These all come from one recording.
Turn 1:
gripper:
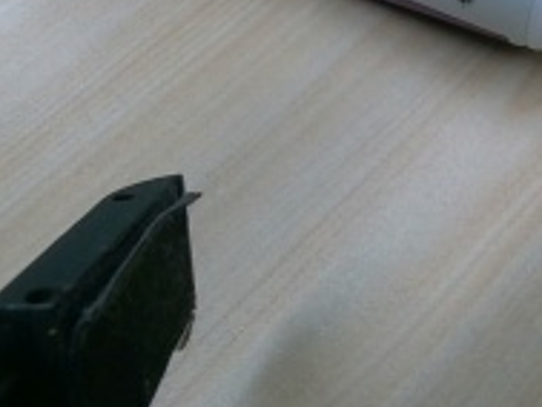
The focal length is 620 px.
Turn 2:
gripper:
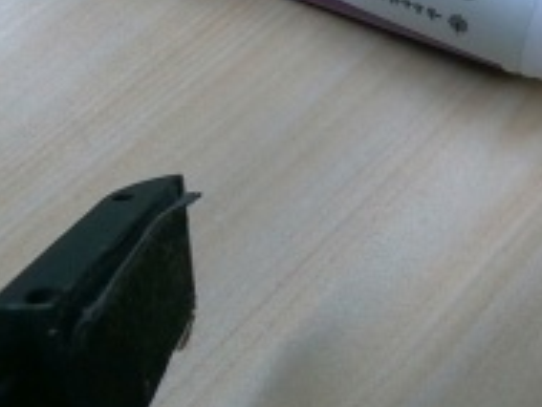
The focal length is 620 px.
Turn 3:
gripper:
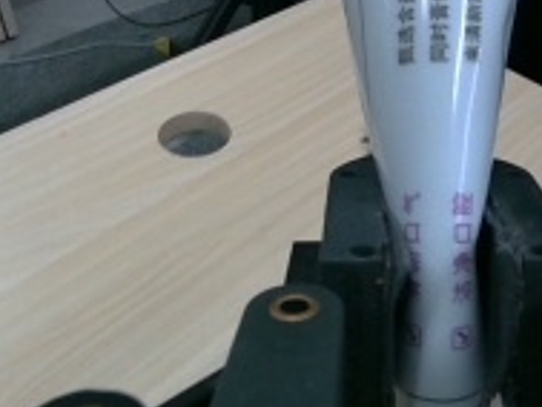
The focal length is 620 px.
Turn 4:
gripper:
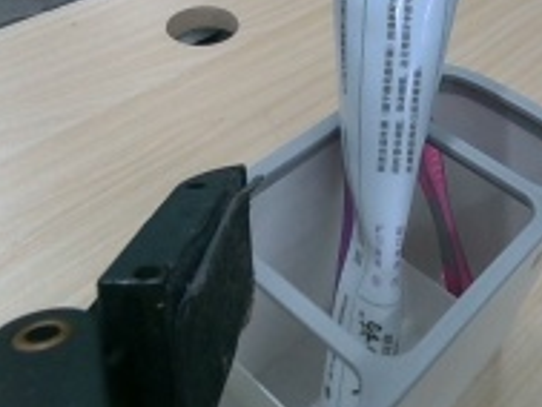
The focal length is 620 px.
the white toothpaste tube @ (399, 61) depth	0.17 meters
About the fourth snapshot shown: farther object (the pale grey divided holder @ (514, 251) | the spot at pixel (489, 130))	the spot at pixel (489, 130)
